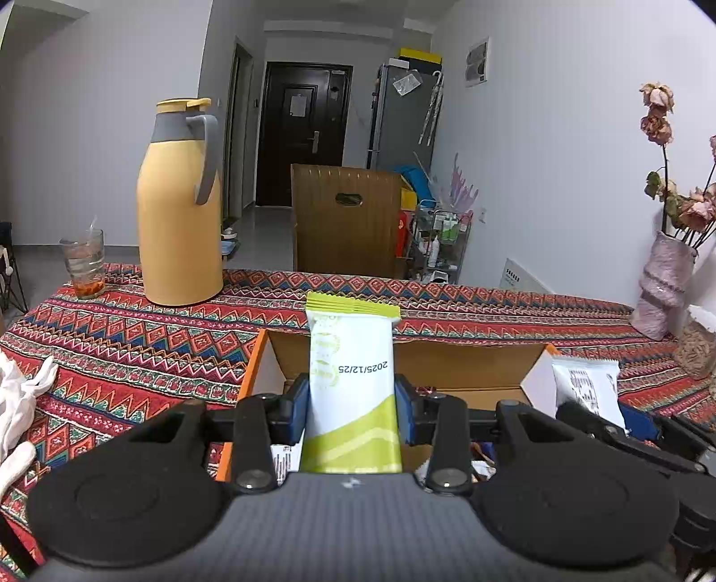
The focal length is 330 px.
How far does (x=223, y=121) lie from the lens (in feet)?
9.22

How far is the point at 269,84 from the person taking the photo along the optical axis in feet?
12.57

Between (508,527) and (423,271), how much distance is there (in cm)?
214.7

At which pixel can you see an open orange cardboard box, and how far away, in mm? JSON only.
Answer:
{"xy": [466, 363], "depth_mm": 348}

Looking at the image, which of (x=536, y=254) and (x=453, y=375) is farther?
(x=536, y=254)

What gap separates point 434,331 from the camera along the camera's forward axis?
0.49 metres

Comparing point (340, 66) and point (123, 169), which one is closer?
point (123, 169)

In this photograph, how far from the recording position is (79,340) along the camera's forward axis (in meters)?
0.34

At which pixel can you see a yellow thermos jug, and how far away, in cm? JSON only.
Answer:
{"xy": [179, 215], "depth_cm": 41.2}

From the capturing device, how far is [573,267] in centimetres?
103.9

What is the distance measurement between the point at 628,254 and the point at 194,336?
44.46 inches

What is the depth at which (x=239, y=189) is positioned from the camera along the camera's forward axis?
361.8 centimetres

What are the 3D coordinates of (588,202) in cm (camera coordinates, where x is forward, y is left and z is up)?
(94.6, -84.5, 34.8)

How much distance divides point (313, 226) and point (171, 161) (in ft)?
2.29

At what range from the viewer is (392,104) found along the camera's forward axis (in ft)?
8.39

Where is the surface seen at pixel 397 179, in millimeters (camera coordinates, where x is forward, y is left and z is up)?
(1132, -159, 426)

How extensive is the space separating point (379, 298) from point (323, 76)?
4.50 meters

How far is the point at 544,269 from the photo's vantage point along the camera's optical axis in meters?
1.23

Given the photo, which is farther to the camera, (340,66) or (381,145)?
(340,66)

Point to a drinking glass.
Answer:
(84, 262)
